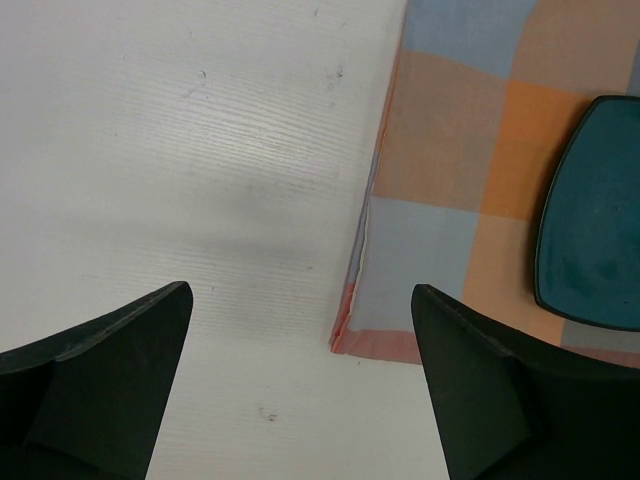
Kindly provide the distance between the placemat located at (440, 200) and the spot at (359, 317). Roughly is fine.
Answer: 112 mm.
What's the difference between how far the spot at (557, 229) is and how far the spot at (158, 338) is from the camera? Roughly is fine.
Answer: 189 mm.
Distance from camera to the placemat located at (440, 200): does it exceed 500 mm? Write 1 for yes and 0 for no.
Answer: 0
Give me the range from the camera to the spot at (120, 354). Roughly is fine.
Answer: 97 mm.
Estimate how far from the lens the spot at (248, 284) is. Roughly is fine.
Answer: 299 mm.
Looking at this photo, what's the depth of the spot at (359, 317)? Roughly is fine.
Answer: 313 mm.
